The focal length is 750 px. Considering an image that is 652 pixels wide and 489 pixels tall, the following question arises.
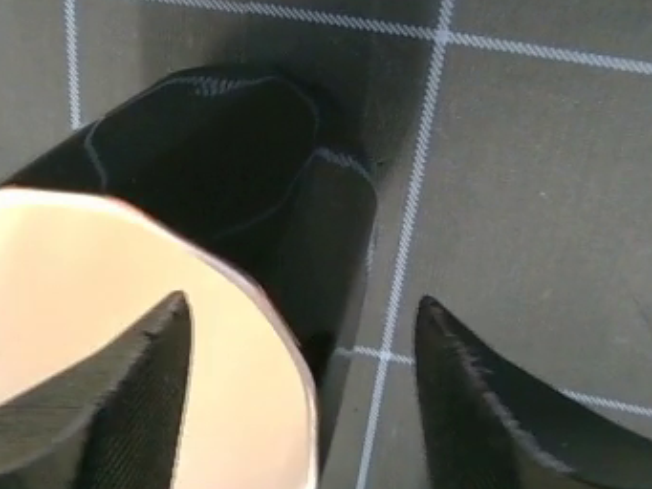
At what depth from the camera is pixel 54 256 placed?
6.29 inches

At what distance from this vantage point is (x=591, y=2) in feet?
0.617

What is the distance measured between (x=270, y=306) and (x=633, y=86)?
132 mm

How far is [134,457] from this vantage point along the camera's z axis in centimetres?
10.1

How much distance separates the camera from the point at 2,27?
22.5 cm

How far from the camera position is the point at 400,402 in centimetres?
26.1

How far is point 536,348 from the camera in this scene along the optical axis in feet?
0.785

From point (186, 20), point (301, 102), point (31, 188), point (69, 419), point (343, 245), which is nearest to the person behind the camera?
point (69, 419)

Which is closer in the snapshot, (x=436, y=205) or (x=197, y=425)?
(x=197, y=425)

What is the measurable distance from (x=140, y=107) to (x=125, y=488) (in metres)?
0.089

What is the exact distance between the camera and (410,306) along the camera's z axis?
0.242m

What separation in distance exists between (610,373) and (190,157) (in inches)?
6.50

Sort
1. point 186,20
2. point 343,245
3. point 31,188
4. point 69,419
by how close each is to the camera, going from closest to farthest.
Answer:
point 69,419 < point 31,188 < point 343,245 < point 186,20

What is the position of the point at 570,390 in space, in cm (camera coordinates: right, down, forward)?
(7.9, 4.7, 24.5)

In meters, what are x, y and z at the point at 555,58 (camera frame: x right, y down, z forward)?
(0.060, -0.049, 0.196)

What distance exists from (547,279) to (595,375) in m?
0.038

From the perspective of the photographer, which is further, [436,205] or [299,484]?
[436,205]

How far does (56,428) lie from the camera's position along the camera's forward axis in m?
0.083

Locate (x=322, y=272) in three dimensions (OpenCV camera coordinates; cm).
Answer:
(-0.1, 0.5, 13.7)

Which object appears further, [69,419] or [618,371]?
[618,371]

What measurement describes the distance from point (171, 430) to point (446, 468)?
46 millimetres

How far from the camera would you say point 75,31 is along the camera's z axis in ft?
0.724

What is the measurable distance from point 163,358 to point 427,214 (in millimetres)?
123
